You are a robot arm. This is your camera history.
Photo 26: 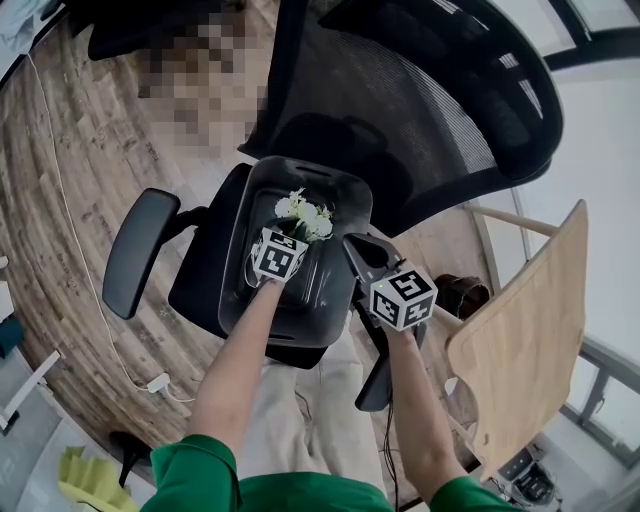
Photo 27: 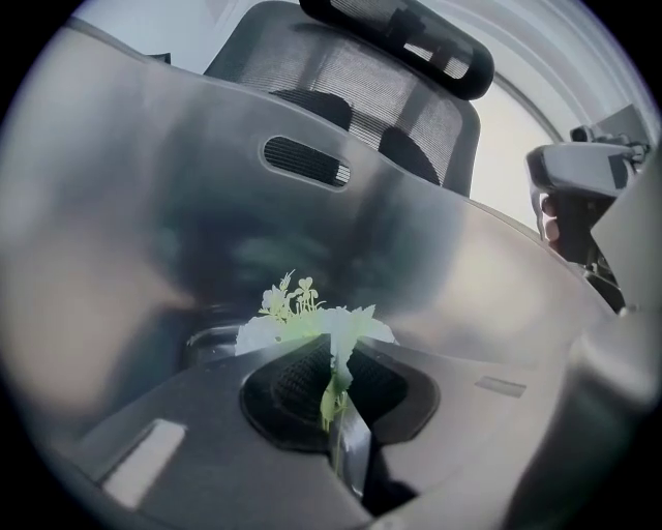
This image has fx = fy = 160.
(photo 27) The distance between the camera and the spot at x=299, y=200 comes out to 5.3 in.
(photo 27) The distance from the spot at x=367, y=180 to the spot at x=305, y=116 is 3.3 in.
